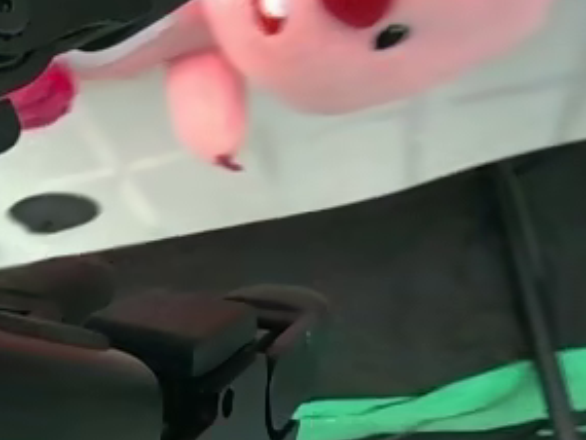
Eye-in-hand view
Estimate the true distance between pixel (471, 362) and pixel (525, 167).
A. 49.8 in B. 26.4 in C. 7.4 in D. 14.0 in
C
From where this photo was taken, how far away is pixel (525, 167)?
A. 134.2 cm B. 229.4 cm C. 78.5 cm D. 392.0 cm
C
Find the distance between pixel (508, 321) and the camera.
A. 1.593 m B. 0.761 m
B
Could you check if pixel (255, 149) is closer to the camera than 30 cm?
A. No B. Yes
A
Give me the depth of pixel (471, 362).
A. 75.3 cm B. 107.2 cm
A
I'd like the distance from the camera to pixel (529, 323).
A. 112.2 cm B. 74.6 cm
B
